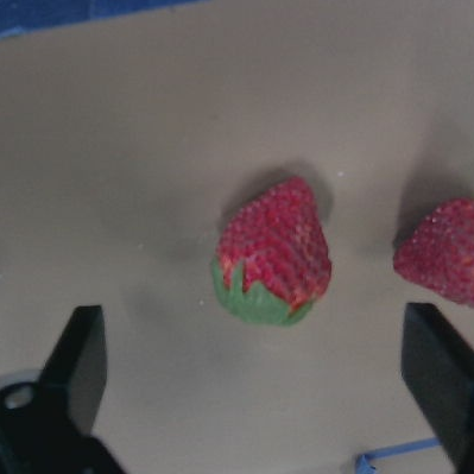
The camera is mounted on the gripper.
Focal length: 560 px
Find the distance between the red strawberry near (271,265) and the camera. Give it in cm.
13.3
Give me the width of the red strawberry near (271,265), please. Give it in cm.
2.9
